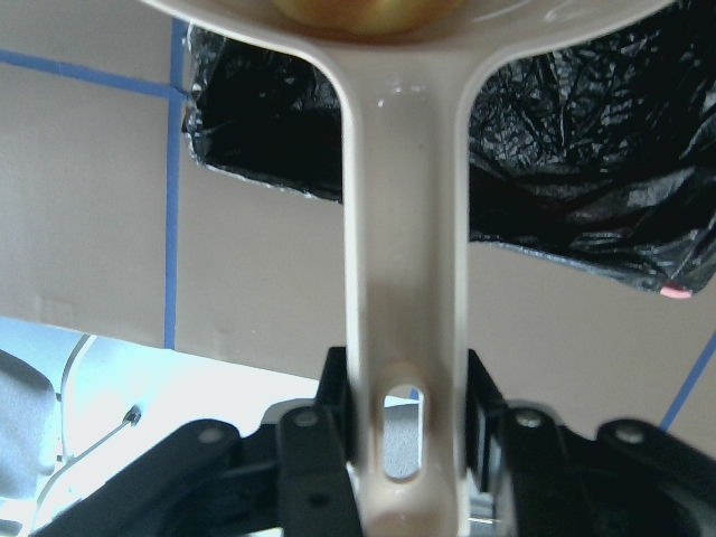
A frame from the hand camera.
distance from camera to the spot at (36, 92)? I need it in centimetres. 39
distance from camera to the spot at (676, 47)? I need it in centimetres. 28
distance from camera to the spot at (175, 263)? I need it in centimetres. 43
